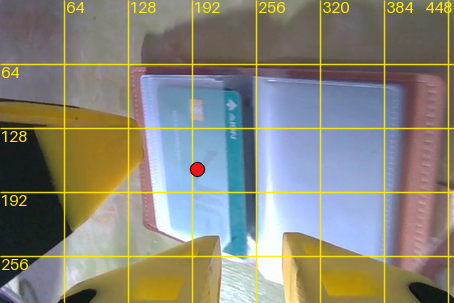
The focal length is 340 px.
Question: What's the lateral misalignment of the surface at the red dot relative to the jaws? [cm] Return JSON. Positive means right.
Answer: {"right_cm": -2.6}

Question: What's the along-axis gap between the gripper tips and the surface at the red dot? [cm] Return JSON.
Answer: {"result_cm": 7.8}

